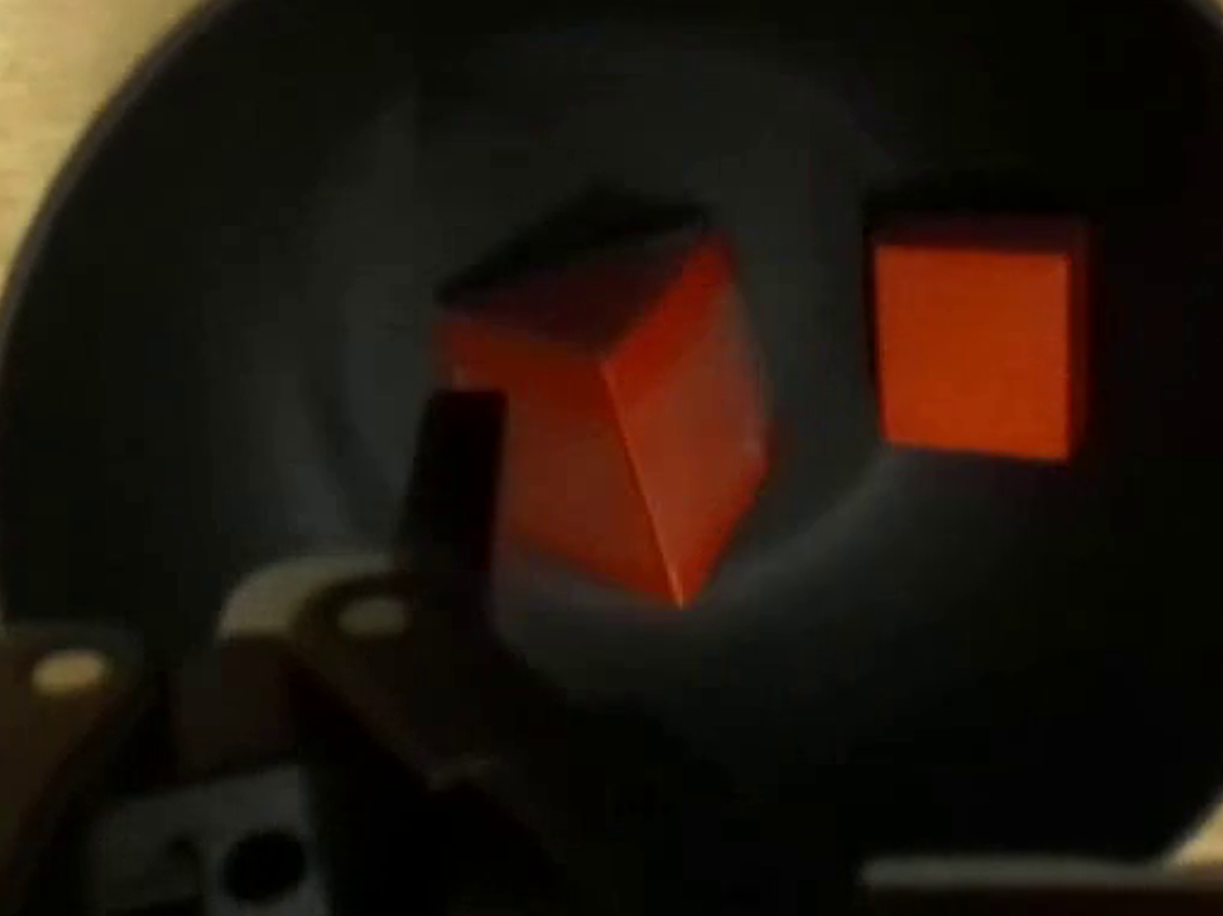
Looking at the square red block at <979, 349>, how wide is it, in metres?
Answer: approximately 0.030 m
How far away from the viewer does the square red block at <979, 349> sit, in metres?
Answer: approximately 0.253 m
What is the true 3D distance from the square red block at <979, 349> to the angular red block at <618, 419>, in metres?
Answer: approximately 0.057 m
